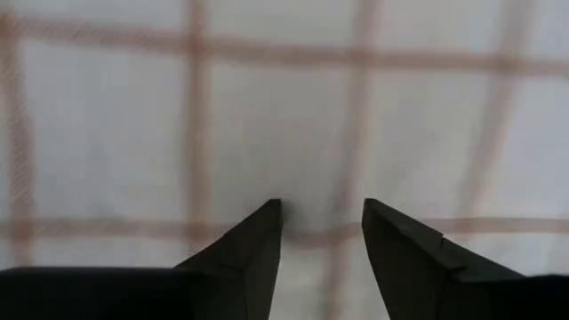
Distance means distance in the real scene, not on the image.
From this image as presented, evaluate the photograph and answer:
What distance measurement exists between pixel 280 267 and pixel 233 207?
0.032 metres

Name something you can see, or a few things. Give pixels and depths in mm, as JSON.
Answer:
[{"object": "checked towel", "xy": [284, 116], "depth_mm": 101}]

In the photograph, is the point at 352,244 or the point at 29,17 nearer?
the point at 29,17

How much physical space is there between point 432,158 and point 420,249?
0.192 feet

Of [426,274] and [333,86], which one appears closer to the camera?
[426,274]

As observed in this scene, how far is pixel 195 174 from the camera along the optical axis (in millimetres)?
102

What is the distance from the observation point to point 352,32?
0.317 feet

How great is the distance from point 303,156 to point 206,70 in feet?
0.145

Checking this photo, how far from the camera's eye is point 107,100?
0.301ft

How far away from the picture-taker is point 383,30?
98mm

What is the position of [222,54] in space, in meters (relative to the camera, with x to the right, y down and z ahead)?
(-0.021, -0.035, 0.093)

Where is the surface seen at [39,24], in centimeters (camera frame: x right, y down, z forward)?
(-7.3, -4.1, 8.4)

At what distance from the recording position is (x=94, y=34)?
86 millimetres

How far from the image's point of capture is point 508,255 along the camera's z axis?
0.131 meters

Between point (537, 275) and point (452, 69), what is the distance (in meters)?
0.111

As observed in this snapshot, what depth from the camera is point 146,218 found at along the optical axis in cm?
10.3

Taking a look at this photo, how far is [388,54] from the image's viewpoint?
0.100 m

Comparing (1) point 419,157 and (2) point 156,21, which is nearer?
(2) point 156,21
